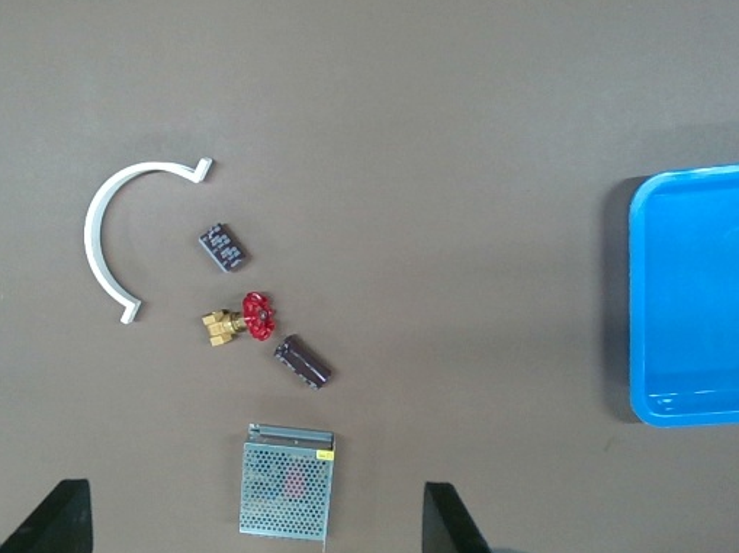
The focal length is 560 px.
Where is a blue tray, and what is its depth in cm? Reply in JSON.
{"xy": [688, 215], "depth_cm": 57.3}
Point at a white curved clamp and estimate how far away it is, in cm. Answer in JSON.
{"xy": [195, 174], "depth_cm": 58.3}
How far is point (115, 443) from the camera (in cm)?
66.6
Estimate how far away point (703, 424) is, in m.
0.582
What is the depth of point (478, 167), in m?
0.584
